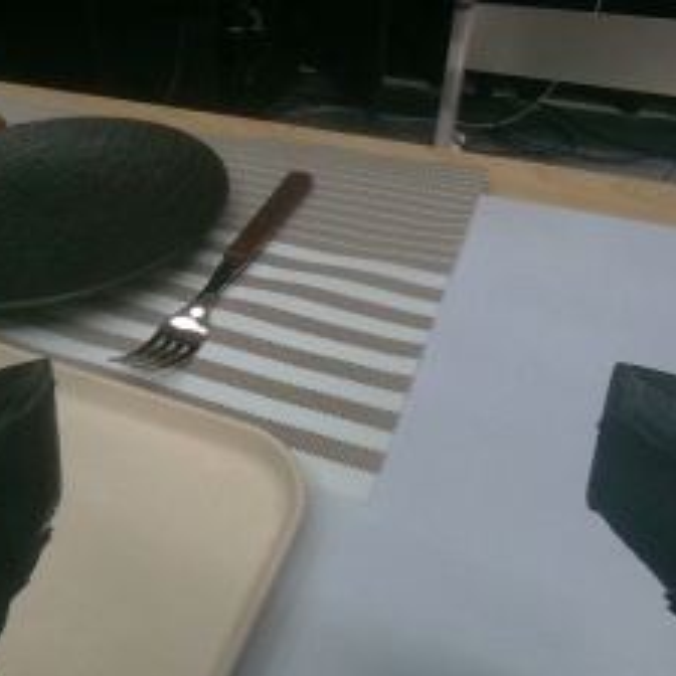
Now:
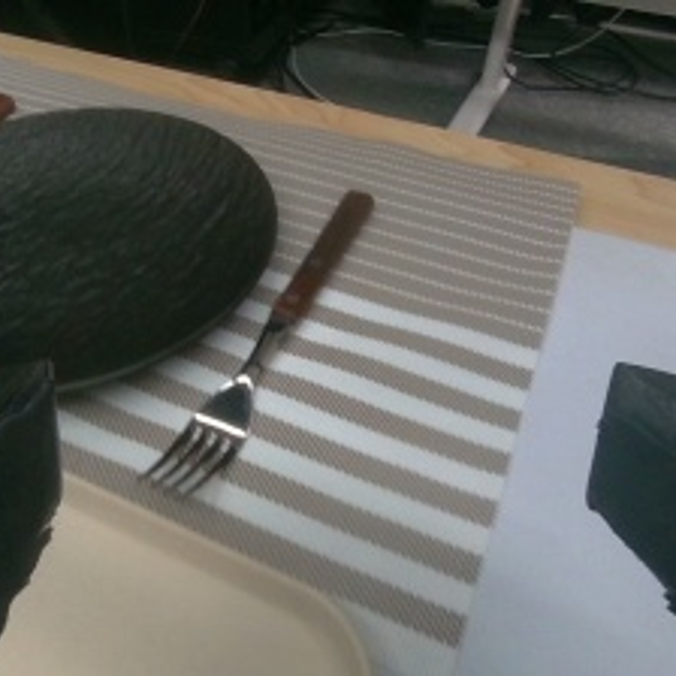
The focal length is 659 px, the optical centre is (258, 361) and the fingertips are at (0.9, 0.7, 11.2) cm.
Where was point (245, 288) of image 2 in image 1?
[200, 231]
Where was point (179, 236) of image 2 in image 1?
[147, 207]
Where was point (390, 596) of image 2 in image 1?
[322, 441]
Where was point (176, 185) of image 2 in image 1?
[144, 172]
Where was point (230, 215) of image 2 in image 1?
[190, 190]
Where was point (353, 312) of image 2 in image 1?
[294, 256]
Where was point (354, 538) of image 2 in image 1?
[293, 406]
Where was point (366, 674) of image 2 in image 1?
[300, 497]
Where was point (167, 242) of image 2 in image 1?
[137, 212]
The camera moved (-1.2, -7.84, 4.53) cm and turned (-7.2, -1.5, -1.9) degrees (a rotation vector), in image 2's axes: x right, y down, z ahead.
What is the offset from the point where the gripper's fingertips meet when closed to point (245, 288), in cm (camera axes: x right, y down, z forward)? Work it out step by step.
In image 1: (200, 231)
Lens distortion: small
With the camera's turn undone = (200, 231) rotated by (7.2, 1.5, 1.9) degrees = (222, 141)
Parallax in y = 141 - 288 = -147 px
Pixels from centre = 141 - 361 = -220 px
Depth = (focal length * move down - pixels from centre * move ahead) / parallax = (659 * (-7.84) - (-220) * 4.53) / (-147) = (-5166.56 - (-996.6)) / (-147) = -4169.96 / (-147) = 28.4 cm
Right of the camera = (x - centre x) * depth / focal length = (245 - 258) * 28.4 / 659 = -0.6 cm
Down from the camera = (y - centre y) * depth / focal length = (288 - 361) * 28.4 / 659 = -3.1 cm
Offset = (right, down, depth) - fingertips = (-0.6, -3.1, 28.4) - (0.9, 0.7, 11.2) = (-1.5, -3.8, 17.2) cm
Is that point where the fingertips would close? no
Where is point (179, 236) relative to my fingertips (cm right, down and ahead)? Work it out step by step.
In image 1: (147, 207)
Lens distortion: small
With the camera's turn undone = (147, 207) rotated by (7.2, 1.5, 1.9) degrees = (167, 114)
Parallax in y = 114 - 236 = -122 px
Pixels from centre = 114 - 361 = -247 px
Depth = (focal length * move down - pixels from centre * move ahead) / parallax = (659 * (-7.84) - (-247) * 4.53) / (-122) = (-5166.56 - (-1118.91)) / (-122) = -4047.65 / (-122) = 33.2 cm
Right of the camera = (x - centre x) * depth / focal length = (179 - 258) * 33.2 / 659 = -4.0 cm
Down from the camera = (y - centre y) * depth / focal length = (236 - 361) * 33.2 / 659 = -6.3 cm
Offset = (right, down, depth) - fingertips = (-4.0, -6.3, 33.2) - (0.9, 0.7, 11.2) = (-4.9, -7.0, 22.0) cm
Is that point where the fingertips would close? no
